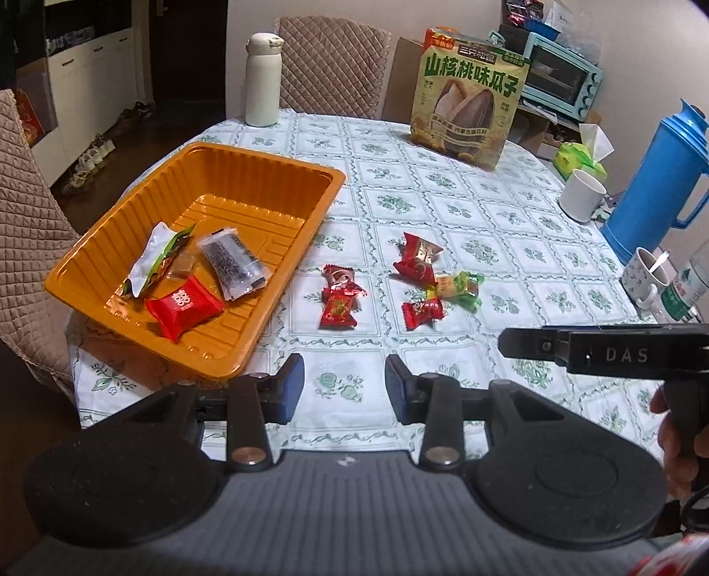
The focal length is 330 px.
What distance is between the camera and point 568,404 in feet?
0.884

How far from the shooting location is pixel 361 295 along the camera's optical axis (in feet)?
1.039

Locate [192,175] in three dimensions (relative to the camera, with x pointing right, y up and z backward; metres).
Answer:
(-0.196, 0.134, -0.377)

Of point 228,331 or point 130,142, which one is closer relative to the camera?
point 228,331

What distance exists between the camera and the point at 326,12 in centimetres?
100.8

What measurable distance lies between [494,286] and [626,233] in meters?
0.382

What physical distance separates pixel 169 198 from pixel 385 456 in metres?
0.382

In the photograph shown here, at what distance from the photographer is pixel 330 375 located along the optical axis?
0.267 meters

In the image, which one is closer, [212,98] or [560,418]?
[560,418]

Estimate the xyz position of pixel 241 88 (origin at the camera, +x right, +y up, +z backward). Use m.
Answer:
(-0.473, 0.864, -1.258)

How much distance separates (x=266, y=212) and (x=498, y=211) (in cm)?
36.0

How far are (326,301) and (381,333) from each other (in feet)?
0.200

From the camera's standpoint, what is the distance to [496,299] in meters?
0.356

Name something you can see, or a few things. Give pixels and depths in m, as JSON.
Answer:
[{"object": "orange tray", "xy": [284, 171], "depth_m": 0.369}, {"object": "table", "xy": [510, 231], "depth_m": 0.456}, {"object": "seed bag", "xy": [470, 107], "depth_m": 0.511}, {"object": "loose sweets", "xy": [419, 259], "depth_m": 0.341}, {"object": "white bottle", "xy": [262, 80], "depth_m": 0.513}]

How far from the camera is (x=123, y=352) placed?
24.4 cm

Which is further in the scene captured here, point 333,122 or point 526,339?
point 333,122

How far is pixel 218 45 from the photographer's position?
211.8 cm

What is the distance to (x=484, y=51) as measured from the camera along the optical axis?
430 millimetres
